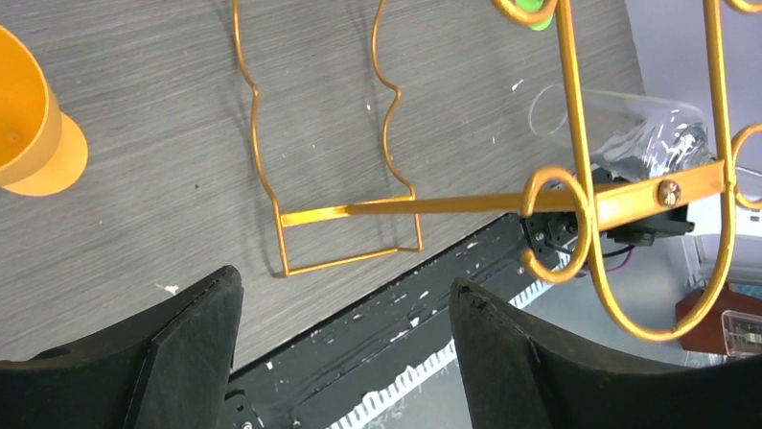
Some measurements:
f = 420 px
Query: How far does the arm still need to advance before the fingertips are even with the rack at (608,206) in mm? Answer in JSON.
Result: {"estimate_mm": 8}
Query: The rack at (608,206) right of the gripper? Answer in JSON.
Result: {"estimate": true}
